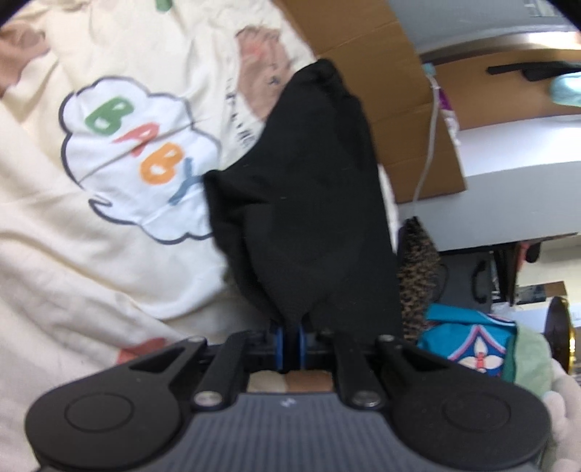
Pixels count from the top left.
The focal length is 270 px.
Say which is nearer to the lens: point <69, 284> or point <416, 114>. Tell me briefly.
Point <69, 284> is closer.

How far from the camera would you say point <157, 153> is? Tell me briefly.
I'd estimate 188 mm.

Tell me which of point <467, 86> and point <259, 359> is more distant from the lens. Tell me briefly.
Point <467, 86> lies farther out.

